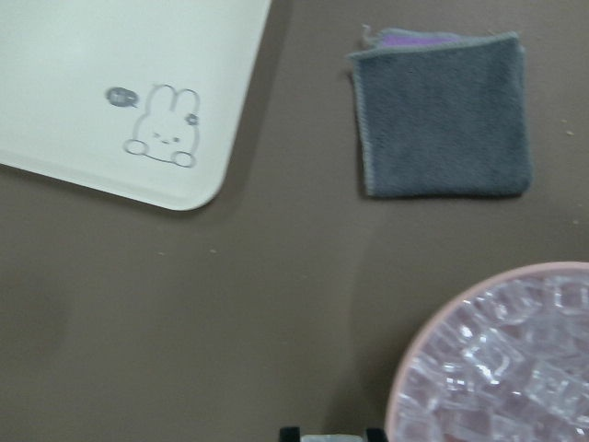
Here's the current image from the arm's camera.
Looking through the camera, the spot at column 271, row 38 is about 35.1 cm away.
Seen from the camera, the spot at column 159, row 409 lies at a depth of 32.7 cm.
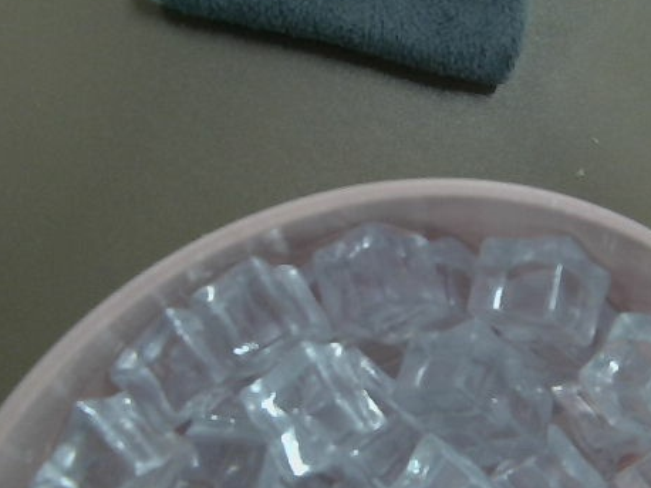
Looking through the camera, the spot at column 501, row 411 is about 16.9 cm away.
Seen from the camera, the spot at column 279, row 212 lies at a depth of 12.0 cm.
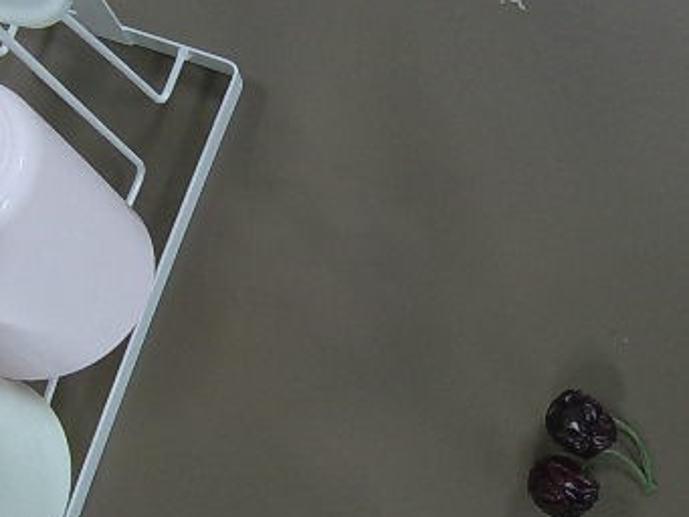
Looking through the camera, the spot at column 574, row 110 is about 41.4 cm away.
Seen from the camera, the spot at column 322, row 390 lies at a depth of 39.2 cm.
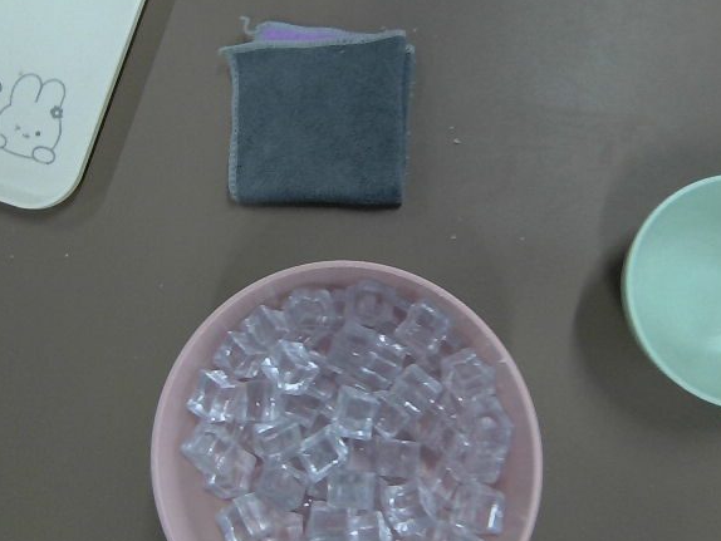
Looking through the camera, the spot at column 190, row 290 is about 34.1 cm away.
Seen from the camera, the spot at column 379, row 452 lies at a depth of 27.9 cm.
